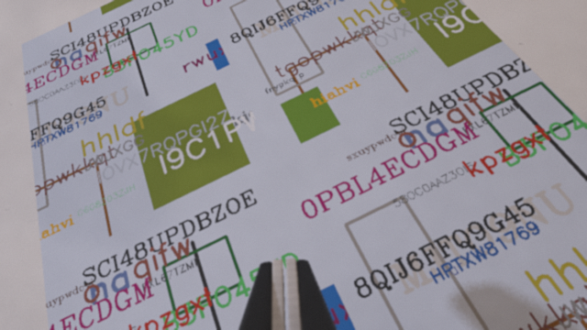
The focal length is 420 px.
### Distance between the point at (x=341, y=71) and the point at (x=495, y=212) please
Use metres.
0.085 m.

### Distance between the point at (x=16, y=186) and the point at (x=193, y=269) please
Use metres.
0.102 m.

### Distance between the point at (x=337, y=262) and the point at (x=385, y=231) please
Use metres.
0.020 m.

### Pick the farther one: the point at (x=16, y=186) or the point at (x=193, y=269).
The point at (x=16, y=186).

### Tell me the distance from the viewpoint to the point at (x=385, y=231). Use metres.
0.148 m.

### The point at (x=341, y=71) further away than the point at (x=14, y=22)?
No.

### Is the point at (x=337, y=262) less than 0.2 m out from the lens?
Yes.

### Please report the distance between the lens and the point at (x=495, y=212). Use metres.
0.143 m.

